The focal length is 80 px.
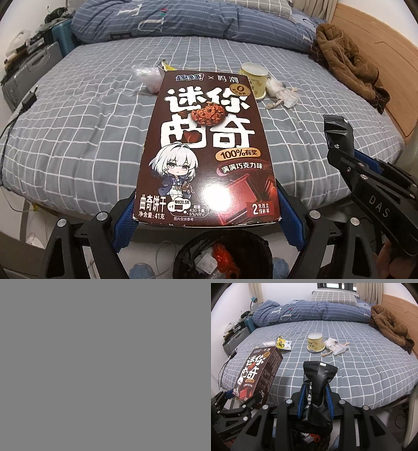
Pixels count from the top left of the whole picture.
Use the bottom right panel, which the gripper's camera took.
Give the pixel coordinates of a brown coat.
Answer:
[391, 325]

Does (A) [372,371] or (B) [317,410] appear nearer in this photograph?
(B) [317,410]

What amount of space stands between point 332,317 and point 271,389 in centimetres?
85.2

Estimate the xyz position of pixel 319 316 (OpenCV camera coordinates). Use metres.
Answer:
(0.028, -0.548, 0.728)

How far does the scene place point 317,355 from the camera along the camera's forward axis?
0.340 m

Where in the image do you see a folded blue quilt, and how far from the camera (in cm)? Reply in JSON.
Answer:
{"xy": [308, 311], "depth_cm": 68.6}

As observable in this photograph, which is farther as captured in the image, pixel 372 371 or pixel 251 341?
pixel 251 341

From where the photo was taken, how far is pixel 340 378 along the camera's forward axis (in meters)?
0.254

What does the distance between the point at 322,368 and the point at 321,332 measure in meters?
0.466

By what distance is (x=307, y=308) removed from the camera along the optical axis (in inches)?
26.21

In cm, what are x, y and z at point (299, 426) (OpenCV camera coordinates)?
(-1.8, 6.5, 6.9)

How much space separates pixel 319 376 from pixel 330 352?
0.797ft

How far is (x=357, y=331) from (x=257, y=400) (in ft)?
2.317

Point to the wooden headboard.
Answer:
(402, 308)

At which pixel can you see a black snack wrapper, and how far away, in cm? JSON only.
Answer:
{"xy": [318, 386], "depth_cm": 10.8}

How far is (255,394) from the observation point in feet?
0.339

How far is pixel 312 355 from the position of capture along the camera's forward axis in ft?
1.134

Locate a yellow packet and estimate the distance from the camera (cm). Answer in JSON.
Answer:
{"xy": [283, 344], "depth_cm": 38.5}

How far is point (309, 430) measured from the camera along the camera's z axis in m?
0.069

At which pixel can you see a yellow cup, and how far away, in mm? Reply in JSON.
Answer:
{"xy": [316, 343], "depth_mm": 326}

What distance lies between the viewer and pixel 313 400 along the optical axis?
95 millimetres

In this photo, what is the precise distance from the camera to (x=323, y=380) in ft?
0.365
